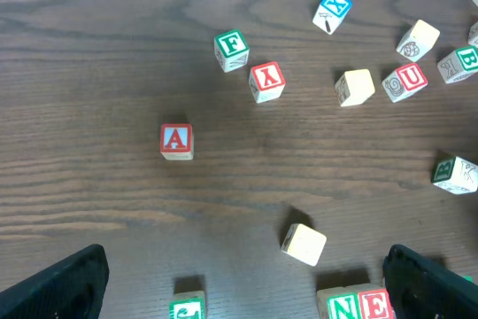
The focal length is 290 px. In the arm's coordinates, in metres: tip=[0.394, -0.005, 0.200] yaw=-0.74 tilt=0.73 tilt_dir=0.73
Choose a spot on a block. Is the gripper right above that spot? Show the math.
Block: at (420, 39)
Where the gripper would land: (222, 246)
Offset right in the picture ≈ 0.226 m
Offset up in the picture ≈ 0.240 m
Picture right, in the arm's axes = (cos(yaw), sin(yaw)) = (cos(-0.74), sin(-0.74)) = (0.738, -0.674)
Picture up, in the arm's axes = (-sin(yaw), cos(yaw)) = (0.674, 0.738)
Move = offset right × picture right + offset up × picture up = 0.226 × (0.738, -0.674) + 0.240 × (0.674, 0.738) = (0.329, 0.025) m
Target = tip + move = (0.394, -0.005) + (0.329, 0.025) = (0.723, 0.020) m
Length of the move = √(0.329² + 0.025²) = 0.330 m
Lined up (within 0.02 m)? 0.330 ≥ 0.02, so no
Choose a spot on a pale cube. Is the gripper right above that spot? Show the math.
Pale cube: at (354, 87)
Where the gripper would land: (222, 246)
Offset right in the picture ≈ 0.139 m
Offset up in the picture ≈ 0.171 m
Picture right, in the arm's axes = (cos(yaw), sin(yaw)) = (cos(-0.74), sin(-0.74)) = (0.738, -0.674)
Picture up, in the arm's axes = (-sin(yaw), cos(yaw)) = (0.674, 0.738)
Move = offset right × picture right + offset up × picture up = 0.139 × (0.738, -0.674) + 0.171 × (0.674, 0.738) = (0.218, 0.033) m
Target = tip + move = (0.394, -0.005) + (0.218, 0.033) = (0.612, 0.028) m
Length of the move = √(0.218² + 0.033²) = 0.220 m
Lined up (within 0.02 m)? 0.220 ≥ 0.02, so no
